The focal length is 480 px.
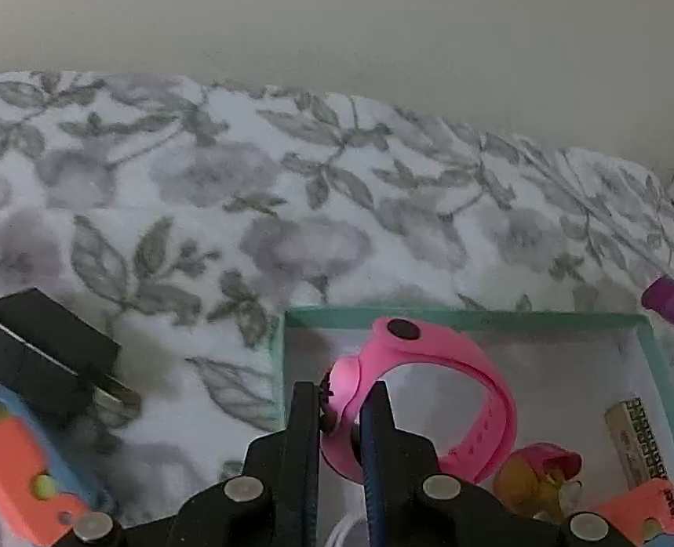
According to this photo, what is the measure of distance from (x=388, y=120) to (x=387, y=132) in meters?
0.014

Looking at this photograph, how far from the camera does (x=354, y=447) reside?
112 millimetres

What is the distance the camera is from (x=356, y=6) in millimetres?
330

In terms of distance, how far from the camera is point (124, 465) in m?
0.174

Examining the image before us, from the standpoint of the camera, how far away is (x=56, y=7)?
28.7 centimetres

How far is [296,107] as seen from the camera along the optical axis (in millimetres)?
342

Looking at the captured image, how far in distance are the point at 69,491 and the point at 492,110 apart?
1.372ft

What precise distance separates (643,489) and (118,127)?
1.218ft

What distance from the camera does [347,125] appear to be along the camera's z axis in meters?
0.344

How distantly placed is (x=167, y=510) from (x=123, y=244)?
13.4 centimetres

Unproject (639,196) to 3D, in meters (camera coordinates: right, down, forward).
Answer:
(0.306, -0.078, 0.415)

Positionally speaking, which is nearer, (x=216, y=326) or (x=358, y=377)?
(x=358, y=377)

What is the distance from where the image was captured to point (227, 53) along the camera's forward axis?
13.46 inches

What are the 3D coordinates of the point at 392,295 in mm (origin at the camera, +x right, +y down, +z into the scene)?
(30, 12, 260)

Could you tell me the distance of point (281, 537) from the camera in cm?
6.7

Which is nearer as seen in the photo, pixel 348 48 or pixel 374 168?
pixel 374 168

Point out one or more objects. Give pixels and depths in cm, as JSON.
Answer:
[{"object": "black charger", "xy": [41, 362], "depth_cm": 15.0}, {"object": "teal box", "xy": [570, 368], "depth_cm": 25.7}, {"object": "flowered cloth", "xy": [147, 174], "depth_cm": 26.9}]
